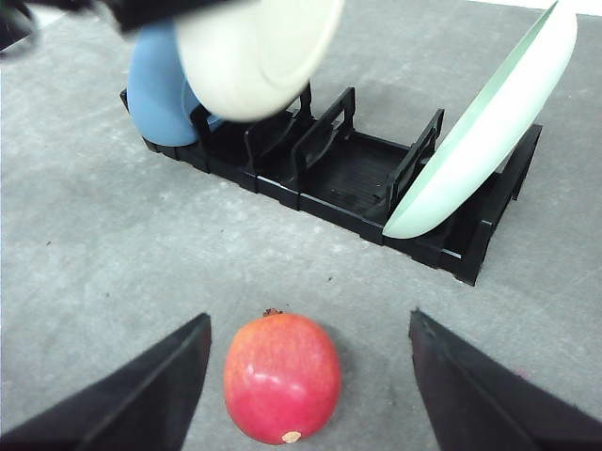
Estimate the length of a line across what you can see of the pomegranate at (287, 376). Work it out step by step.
Real span: about 7.4 cm
Opposite edges: (224, 376), (340, 376)
Span in the image = 340 - 224 = 116 px
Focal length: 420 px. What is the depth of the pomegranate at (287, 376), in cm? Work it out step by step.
Depth = focal length * real span / span in the image = 420 * 7.4 / 116 = 26.8 cm
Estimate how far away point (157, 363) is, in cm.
9.3
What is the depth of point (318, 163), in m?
0.43
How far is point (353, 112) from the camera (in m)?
0.45
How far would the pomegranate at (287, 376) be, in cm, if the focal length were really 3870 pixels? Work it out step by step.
Depth = focal length * real span / span in the image = 3870 * 7.4 / 116 = 246.9 cm
